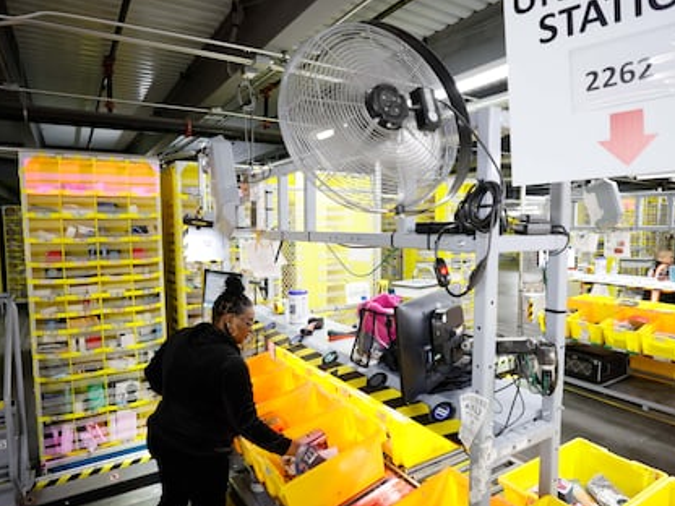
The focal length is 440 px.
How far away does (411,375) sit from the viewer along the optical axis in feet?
5.67

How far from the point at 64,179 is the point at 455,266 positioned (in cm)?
454

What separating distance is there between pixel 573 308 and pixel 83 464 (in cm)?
622

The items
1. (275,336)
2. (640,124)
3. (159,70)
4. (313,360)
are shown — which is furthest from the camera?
(159,70)

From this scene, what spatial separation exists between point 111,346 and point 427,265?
13.6ft

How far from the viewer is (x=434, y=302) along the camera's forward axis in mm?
1807

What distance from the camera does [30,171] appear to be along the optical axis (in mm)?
3924

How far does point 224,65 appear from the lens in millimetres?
3552

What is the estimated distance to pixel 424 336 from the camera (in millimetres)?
1717

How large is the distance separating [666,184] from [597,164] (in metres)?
13.2

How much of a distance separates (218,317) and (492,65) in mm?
2366

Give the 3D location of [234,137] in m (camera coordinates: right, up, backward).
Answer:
(-1.22, 1.39, -5.39)

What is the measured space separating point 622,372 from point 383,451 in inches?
192

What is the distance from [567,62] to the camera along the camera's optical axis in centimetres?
112

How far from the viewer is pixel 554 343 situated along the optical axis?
140cm

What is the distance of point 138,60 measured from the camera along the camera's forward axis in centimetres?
414

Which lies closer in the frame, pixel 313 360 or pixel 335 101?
pixel 335 101

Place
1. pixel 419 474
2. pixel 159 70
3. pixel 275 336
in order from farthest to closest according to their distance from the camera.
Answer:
pixel 159 70
pixel 275 336
pixel 419 474

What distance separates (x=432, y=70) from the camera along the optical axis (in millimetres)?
1215

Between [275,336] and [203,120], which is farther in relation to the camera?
[203,120]

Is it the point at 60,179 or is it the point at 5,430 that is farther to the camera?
the point at 60,179

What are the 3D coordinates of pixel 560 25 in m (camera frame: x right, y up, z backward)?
(0.59, 0.60, -1.13)

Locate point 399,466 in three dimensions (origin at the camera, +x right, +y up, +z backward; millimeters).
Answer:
(326, -1097, -2237)
